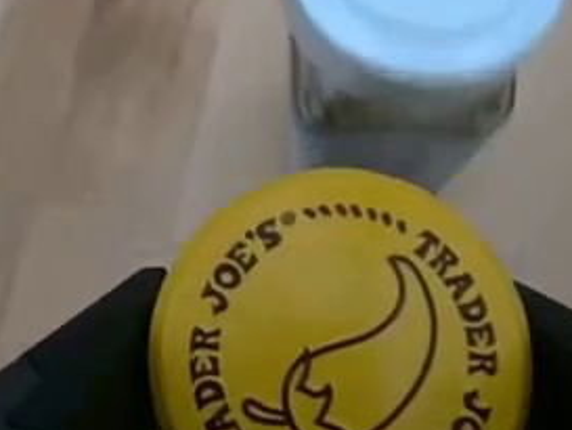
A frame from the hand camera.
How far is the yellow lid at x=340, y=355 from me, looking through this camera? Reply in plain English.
8.1 centimeters from the camera.
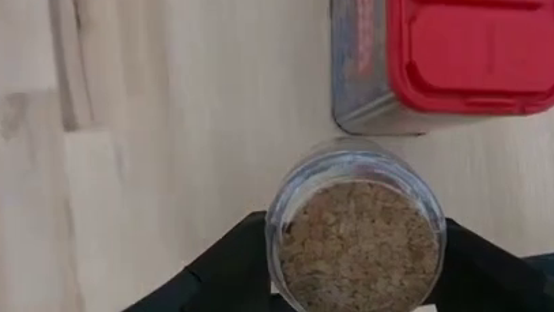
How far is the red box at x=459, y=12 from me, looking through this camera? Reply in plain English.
10.5 centimeters from the camera.
